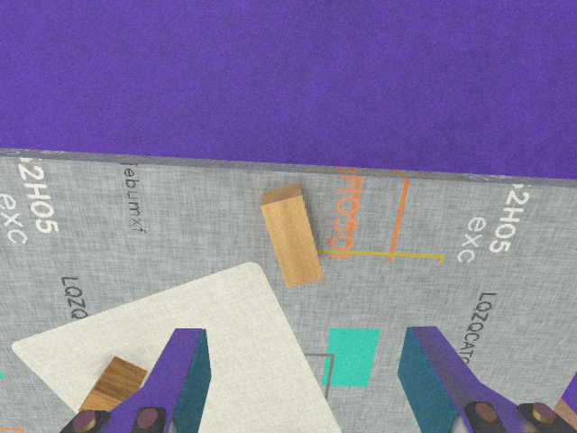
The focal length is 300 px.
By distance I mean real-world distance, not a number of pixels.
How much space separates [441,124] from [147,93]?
32.03 inches

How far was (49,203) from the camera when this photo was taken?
0.208m

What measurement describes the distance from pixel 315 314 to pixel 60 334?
21.8cm

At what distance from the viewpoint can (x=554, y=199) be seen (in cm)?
21.5

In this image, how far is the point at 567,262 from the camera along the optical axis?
23.6cm

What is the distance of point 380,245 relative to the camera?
227 mm

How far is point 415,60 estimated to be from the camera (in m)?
0.773

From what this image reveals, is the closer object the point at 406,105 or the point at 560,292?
the point at 560,292

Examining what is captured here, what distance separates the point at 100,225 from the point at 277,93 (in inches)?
26.81

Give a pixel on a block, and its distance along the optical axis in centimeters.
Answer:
[291, 234], 19.1 centimeters

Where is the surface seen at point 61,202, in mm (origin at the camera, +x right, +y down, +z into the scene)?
(-159, -10, 208)

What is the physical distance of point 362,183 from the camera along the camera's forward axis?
207mm

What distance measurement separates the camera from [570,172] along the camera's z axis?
2.953 feet

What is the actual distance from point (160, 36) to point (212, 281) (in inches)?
29.86

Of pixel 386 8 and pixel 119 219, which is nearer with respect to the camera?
pixel 119 219

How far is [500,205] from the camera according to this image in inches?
8.48

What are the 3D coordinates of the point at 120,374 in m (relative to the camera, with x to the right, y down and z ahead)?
(-0.145, 0.137, 0.255)

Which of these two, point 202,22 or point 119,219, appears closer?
point 119,219
